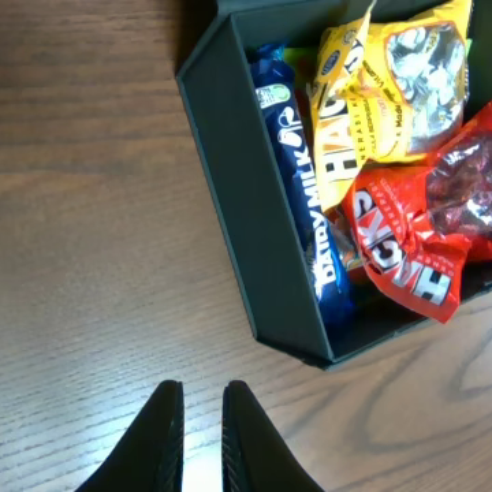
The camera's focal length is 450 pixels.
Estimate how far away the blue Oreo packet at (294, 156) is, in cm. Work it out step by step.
Actual size ~ 17.0 cm
Endpoints: (266, 47), (337, 324)
Size in pixels = sqrt((337 - 266)**2 + (324 - 47)**2) = 286 px
Distance from the camera = focal length * actual size / size in pixels = 450 * 17.0 / 286 = 26.7 cm
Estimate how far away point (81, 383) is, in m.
0.260
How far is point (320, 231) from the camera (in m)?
0.254
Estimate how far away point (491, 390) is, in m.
0.366
